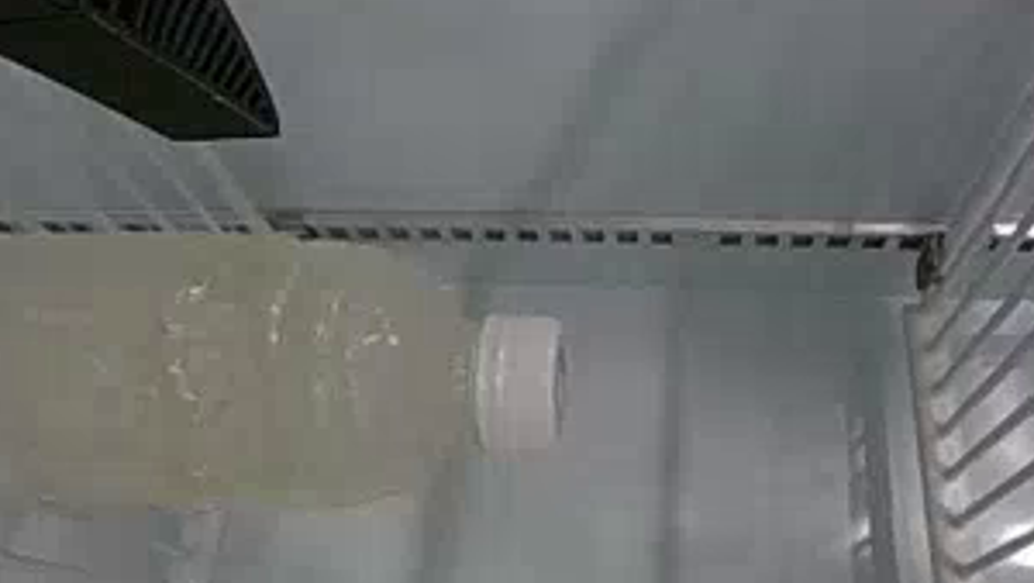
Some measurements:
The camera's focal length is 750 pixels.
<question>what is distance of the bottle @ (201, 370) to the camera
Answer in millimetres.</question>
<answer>152 mm</answer>
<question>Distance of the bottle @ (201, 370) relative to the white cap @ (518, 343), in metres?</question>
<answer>0.065 m</answer>
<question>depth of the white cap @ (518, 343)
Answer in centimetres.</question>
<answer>16.2 cm</answer>
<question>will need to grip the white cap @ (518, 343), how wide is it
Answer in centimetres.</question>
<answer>1.9 cm</answer>
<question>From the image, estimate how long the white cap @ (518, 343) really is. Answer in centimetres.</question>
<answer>2.9 cm</answer>
